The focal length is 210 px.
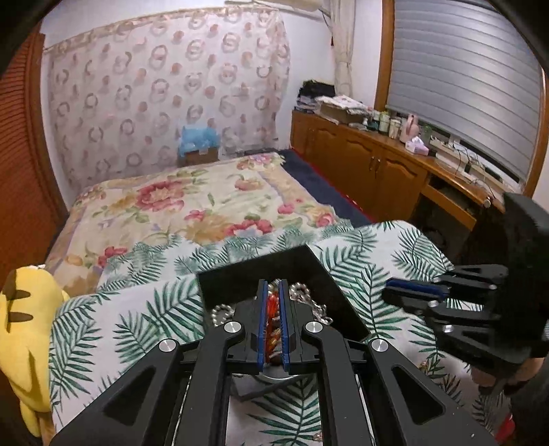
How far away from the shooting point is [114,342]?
0.562 feet

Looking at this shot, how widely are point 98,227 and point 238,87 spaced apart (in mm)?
1643

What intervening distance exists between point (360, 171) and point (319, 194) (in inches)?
26.12

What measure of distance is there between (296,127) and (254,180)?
1271mm

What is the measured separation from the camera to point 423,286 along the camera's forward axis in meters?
0.14

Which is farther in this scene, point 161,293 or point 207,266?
point 207,266

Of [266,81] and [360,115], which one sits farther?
[266,81]

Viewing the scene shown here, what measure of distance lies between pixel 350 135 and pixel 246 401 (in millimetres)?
1686

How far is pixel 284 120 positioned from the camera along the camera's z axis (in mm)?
2001

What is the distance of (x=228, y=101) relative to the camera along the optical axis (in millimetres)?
1639

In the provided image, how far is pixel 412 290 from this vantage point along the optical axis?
5.71 inches

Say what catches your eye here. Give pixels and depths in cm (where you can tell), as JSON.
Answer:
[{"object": "flowered bedspread", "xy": [192, 202], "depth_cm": 91.2}, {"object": "yellow plush toy", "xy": [24, 309]}, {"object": "box", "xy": [261, 268], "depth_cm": 22.9}, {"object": "red cord bracelet", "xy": [272, 304]}]

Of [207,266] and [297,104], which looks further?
[297,104]

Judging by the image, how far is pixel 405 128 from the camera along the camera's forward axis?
1184 millimetres

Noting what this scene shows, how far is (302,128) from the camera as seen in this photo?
1929 mm

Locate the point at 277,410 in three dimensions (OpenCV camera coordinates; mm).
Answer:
(3, 168, 148)

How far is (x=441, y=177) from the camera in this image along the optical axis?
88.3cm

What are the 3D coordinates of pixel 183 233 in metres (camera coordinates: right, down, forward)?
(-0.333, 0.001, 0.730)
